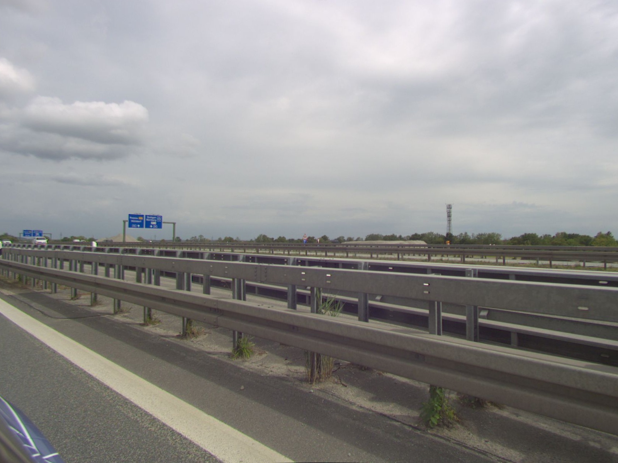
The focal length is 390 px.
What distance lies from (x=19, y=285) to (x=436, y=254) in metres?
17.9

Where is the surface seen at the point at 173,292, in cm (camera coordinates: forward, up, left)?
(1108, -166, 382)

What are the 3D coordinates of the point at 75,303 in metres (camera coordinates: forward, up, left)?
(9.37, -1.65, 5.52)

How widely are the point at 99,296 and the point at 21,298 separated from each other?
1.91 meters

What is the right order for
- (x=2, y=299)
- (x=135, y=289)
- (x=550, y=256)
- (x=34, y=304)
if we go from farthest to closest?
(x=550, y=256), (x=135, y=289), (x=2, y=299), (x=34, y=304)

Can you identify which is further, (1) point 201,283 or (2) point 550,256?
(2) point 550,256

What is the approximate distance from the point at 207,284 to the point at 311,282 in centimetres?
535

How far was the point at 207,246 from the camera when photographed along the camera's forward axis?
38.6 metres

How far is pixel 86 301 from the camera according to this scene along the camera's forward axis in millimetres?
9761

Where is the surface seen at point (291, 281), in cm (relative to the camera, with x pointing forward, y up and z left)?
(1305, -165, 57)

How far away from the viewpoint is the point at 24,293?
11162 mm

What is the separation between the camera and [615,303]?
208 cm

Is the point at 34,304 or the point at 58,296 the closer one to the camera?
the point at 34,304

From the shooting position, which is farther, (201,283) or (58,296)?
(58,296)

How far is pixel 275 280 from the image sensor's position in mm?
13576

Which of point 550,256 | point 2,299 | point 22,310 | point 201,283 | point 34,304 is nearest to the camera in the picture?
point 201,283

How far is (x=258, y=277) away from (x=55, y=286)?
254 inches

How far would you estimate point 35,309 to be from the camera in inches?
339

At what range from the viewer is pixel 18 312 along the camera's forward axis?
8.31 metres

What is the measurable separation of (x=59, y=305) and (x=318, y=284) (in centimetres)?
674

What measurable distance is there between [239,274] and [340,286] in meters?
5.90

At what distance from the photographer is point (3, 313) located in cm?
856

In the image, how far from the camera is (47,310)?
334 inches
